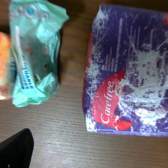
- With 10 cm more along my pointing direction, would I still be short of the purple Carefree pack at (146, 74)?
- no
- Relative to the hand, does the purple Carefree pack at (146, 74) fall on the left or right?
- right
